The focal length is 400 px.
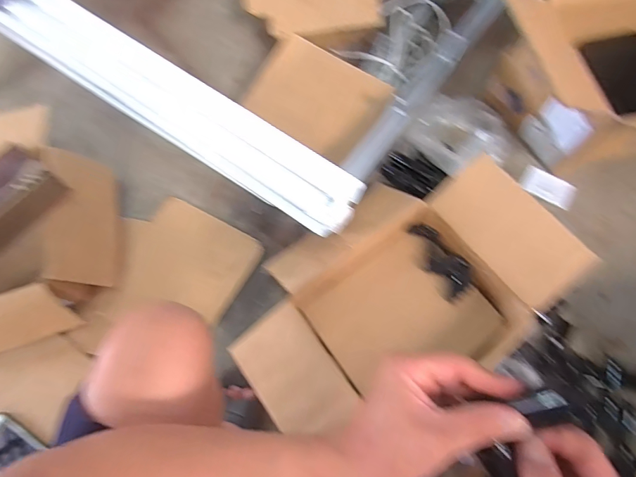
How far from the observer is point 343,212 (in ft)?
2.393

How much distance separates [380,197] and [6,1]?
97.8cm

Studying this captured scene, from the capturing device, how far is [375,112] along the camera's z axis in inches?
34.30

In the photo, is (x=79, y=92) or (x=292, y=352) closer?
(x=292, y=352)

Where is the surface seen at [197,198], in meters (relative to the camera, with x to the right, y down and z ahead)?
(-0.290, -0.097, 0.959)

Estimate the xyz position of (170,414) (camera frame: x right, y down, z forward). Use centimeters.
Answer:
(-13.7, 16.4, 37.0)

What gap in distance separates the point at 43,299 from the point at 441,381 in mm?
743

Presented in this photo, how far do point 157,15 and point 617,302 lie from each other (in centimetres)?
137.9

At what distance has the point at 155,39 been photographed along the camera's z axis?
3.603ft

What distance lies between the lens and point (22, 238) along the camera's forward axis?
0.752m

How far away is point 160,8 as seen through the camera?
3.862 ft

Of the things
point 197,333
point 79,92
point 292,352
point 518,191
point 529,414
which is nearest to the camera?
point 529,414

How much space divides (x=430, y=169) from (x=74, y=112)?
2.993 feet

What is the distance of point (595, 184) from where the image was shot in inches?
37.21

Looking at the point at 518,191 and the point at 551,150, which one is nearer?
the point at 518,191

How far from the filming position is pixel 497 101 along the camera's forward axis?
37.90 inches

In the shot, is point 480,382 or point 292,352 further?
point 292,352

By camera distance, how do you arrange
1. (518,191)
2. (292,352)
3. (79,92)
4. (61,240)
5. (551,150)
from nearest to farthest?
(292,352)
(518,191)
(61,240)
(551,150)
(79,92)

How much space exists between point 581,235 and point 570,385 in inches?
15.48

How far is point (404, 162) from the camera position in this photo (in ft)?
3.103

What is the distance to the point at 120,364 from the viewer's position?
0.365 m

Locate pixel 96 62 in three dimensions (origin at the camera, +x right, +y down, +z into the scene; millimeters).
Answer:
(-526, -416, 945)

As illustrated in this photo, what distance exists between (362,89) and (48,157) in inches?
26.46
